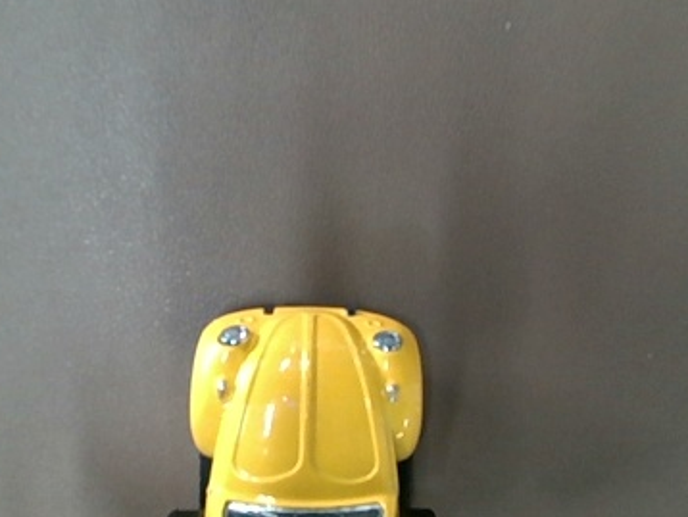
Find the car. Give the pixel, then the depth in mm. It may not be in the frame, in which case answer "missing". x=308, y=452, 139 mm
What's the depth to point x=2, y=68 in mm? 158 mm.
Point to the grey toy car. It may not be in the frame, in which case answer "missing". missing
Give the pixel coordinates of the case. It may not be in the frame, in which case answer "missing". missing
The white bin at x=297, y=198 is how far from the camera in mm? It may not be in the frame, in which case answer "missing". missing
